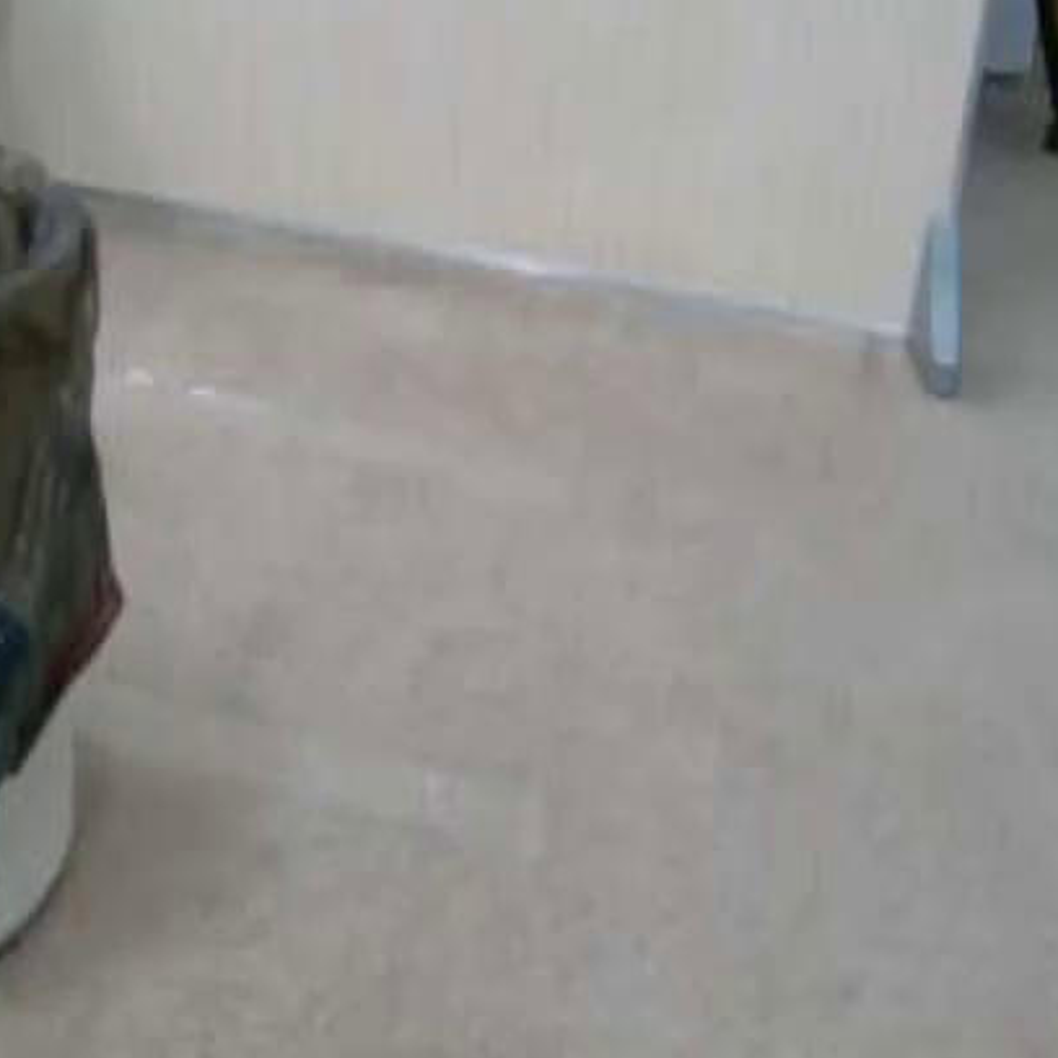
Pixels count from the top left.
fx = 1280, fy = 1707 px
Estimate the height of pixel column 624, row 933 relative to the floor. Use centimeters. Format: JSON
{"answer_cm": 0.0}

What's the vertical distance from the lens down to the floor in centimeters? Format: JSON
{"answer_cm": 40.3}

